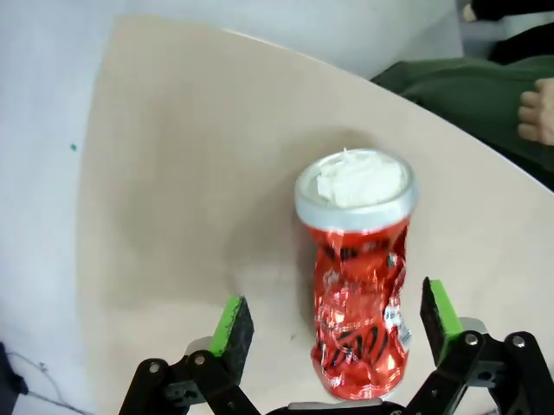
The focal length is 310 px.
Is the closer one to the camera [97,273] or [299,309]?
[97,273]

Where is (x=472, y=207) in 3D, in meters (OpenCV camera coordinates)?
(0.122, -0.003, 0.170)

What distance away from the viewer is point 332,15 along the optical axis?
89.0cm

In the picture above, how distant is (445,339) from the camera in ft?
0.297

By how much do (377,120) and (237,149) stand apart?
0.067m

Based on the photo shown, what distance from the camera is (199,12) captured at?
2.703ft

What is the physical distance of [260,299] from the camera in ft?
0.548

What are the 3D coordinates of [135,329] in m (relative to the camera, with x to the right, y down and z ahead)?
(-0.083, 0.069, 0.162)

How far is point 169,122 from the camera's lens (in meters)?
0.124

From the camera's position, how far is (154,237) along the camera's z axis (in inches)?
5.60

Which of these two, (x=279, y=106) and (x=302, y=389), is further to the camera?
(x=302, y=389)

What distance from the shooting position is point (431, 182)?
0.516 feet

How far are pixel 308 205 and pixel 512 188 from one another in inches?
6.18

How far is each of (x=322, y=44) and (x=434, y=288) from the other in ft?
3.281

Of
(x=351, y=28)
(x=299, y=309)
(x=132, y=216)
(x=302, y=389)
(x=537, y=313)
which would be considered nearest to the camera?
(x=132, y=216)

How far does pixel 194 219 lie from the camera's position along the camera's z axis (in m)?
0.142

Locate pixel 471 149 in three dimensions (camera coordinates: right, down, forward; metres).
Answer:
(0.112, -0.036, 0.154)

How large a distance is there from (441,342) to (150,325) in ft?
0.490

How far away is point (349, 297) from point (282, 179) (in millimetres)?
61

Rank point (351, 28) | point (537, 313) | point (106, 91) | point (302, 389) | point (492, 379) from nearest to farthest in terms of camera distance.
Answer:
1. point (492, 379)
2. point (106, 91)
3. point (302, 389)
4. point (537, 313)
5. point (351, 28)

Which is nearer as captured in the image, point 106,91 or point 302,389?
point 106,91

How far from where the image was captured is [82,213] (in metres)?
0.131
